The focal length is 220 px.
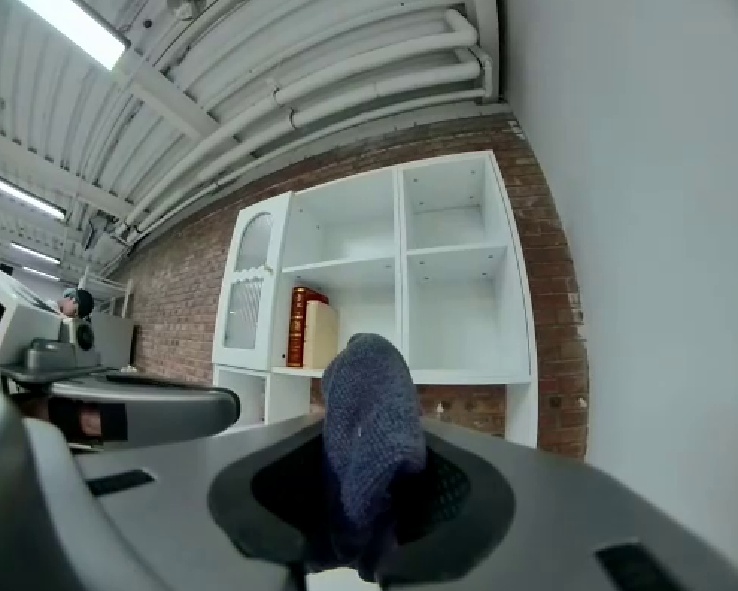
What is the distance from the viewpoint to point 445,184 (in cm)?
70.6

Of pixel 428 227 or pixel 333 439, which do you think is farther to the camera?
pixel 428 227

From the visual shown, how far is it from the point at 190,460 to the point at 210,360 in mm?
1515

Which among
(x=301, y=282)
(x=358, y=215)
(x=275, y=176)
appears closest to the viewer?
(x=301, y=282)

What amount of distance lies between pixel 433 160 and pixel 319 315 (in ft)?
2.032

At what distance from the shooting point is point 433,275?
0.702 m

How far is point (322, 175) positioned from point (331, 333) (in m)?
0.966

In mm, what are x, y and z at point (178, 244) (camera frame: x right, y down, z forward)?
(-1850, -518, 1798)

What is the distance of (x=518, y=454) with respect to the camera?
6.0cm

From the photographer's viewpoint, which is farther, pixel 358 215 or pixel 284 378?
pixel 358 215

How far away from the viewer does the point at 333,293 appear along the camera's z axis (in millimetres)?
906

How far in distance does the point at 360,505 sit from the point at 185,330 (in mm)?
1892

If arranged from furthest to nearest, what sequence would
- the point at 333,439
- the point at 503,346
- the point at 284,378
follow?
the point at 284,378, the point at 503,346, the point at 333,439

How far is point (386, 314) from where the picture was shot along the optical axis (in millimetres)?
804

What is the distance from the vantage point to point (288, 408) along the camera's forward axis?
0.685 meters

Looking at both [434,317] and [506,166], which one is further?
[506,166]

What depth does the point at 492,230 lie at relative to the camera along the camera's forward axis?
0.633 m

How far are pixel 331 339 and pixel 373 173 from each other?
589mm

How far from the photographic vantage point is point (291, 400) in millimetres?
704

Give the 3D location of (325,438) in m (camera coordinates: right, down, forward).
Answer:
(-0.017, 0.054, 0.076)

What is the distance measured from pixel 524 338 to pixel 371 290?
542 mm

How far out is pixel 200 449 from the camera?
5.4 centimetres

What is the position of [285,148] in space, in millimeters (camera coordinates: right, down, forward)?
(-528, -937, 1258)
